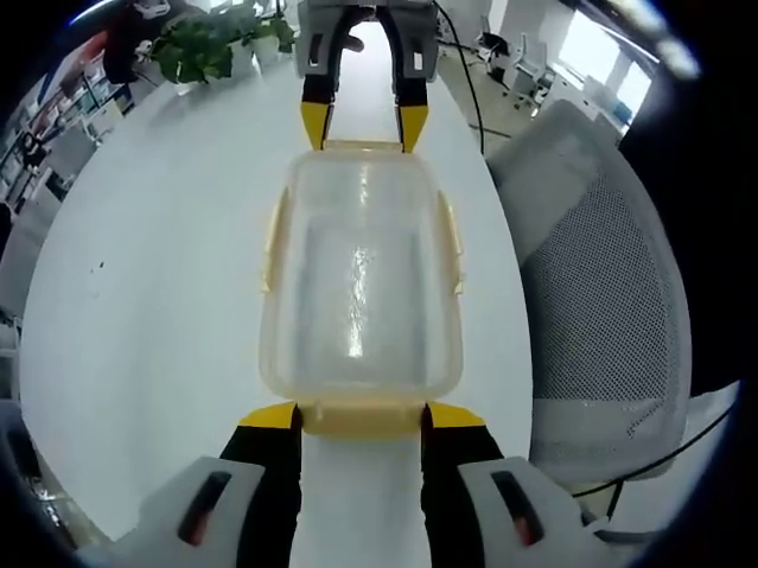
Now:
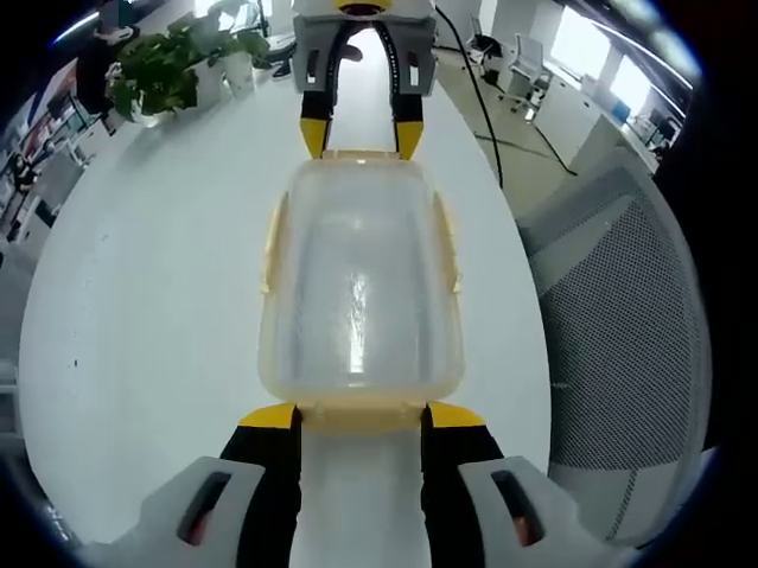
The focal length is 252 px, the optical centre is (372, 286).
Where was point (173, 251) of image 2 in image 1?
[218, 168]
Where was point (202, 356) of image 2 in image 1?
[237, 227]
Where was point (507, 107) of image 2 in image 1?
[510, 103]
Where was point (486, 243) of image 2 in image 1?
[459, 169]
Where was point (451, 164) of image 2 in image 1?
[436, 122]
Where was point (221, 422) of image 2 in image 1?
[243, 272]
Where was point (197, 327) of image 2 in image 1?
[236, 209]
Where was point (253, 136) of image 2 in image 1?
[283, 100]
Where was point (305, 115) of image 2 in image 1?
moved
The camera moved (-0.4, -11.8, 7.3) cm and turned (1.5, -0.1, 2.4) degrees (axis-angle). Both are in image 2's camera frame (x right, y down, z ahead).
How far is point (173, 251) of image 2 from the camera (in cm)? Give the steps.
Match in image 1: (218, 168)
Lens distortion: too large to triangulate
Depth ≈ 22.3 cm
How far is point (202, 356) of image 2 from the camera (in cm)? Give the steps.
Match in image 1: (237, 227)
Lens distortion: too large to triangulate
Depth ≈ 18.2 cm
